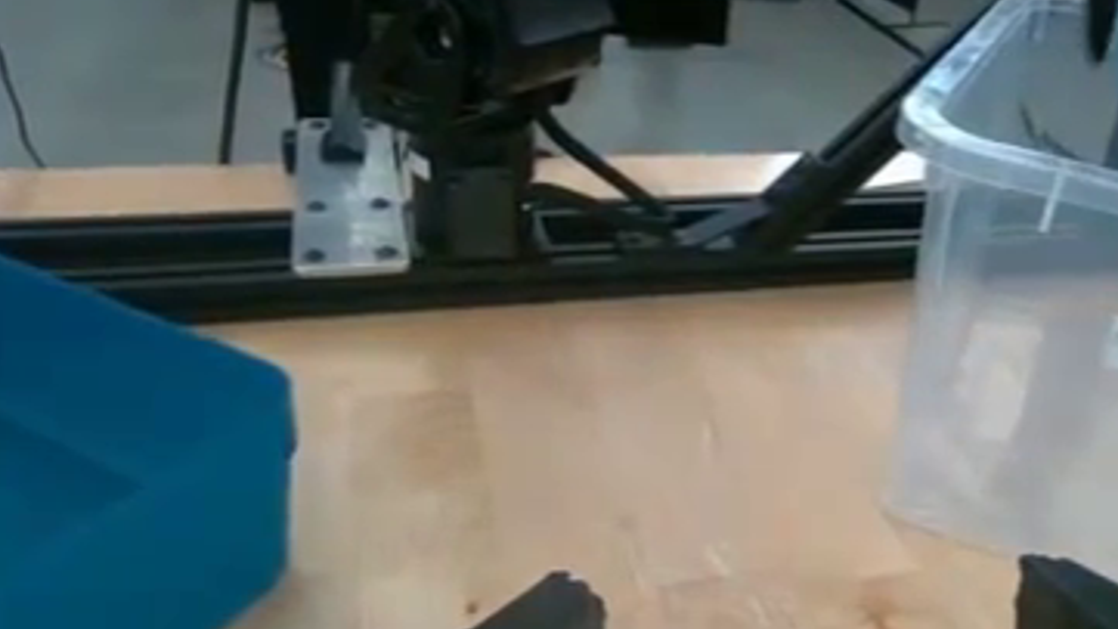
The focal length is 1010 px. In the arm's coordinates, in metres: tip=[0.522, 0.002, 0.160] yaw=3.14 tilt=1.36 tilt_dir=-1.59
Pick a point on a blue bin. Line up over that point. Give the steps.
Blue bin: at (1, 453)
Where the gripper would land: below the image
Error right in the image ~ -0.246 m
Error up in the image ~ 0.203 m
Image right, in the arm's axes = (cos(yaw), sin(yaw)) = (cos(3.14), sin(3.14)) = (-1.000, 0.002)
Image up, in the arm's axes = (-sin(yaw), cos(yaw)) = (-0.002, -1.000)
Move = error right * image right + error up * image up = -0.246 * (-1.000, 0.002) + 0.203 * (-0.002, -1.000) = (0.246, -0.203) m
Target = tip + move = (0.522, 0.002) + (0.246, -0.203) = (0.768, -0.201) m
Distance to move = sqrt(0.246**2 + (-0.203)**2) = 0.319 m
Already lined up (within 0.02 m)? 0.319 >= 0.02, so no
